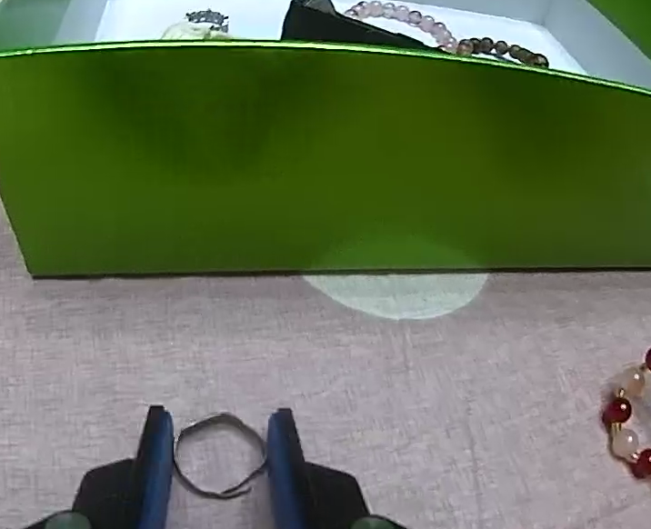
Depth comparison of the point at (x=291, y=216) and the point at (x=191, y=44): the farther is the point at (x=291, y=216).
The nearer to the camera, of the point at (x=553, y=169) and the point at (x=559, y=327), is the point at (x=553, y=169).
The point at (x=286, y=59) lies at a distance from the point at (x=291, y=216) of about 1.8 in.
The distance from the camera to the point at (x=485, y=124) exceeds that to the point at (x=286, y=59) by 0.8 in.
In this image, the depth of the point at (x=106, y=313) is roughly 5.6 in.
